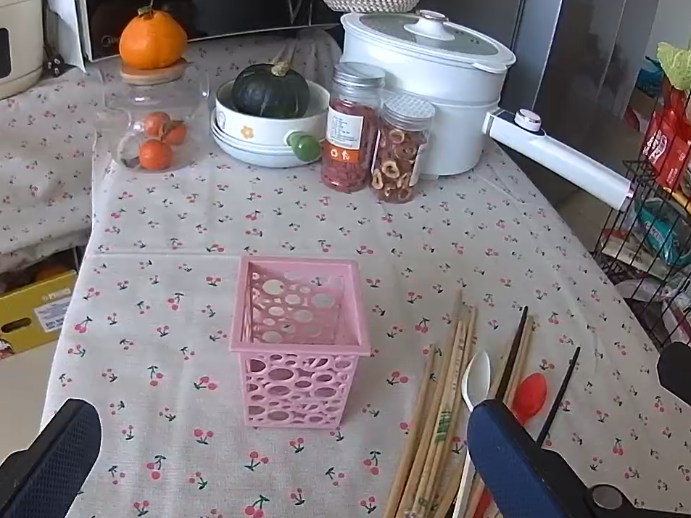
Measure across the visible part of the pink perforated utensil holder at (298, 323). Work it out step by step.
Real span ≈ 11.6 cm
Edges: (297, 425), (303, 259)
Apparent span = √((303 − 297)² + (425 − 259)²) = 166 px
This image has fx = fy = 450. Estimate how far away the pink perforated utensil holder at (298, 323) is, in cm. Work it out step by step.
Distance from the camera = focal length × real span / apparent span = 450 × 11.6 / 166 = 31.4 cm
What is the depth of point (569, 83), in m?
0.702
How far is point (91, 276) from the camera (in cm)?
40.3
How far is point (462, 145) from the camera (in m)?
0.522
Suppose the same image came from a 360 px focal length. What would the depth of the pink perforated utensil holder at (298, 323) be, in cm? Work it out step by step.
Distance from the camera = focal length × real span / apparent span = 360 × 11.6 / 166 = 25.2 cm
